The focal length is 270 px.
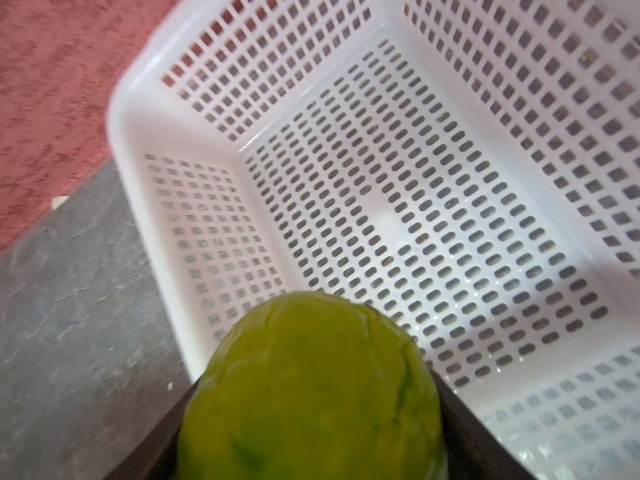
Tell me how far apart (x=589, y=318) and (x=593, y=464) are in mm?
83

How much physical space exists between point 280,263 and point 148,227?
0.107m

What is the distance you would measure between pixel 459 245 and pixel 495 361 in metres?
0.079

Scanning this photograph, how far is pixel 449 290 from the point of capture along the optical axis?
0.669ft

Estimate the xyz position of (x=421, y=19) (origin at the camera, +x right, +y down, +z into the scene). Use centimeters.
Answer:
(7.8, -16.0, 20.5)

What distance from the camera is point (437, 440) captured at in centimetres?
7.0

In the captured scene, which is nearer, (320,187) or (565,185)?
(565,185)

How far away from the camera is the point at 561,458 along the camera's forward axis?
14.0 cm

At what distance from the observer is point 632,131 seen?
0.130 m

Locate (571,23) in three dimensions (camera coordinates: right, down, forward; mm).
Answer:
(119, -96, 128)

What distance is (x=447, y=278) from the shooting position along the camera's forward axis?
0.205m

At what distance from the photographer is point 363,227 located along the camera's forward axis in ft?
0.745

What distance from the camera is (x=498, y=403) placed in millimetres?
185

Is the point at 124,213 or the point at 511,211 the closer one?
the point at 511,211

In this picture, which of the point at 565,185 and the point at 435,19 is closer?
the point at 565,185

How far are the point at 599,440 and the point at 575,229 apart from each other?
11.1cm

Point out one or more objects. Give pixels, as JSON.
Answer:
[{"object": "bumpy green fruit", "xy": [310, 386]}]

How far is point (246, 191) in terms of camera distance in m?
0.262
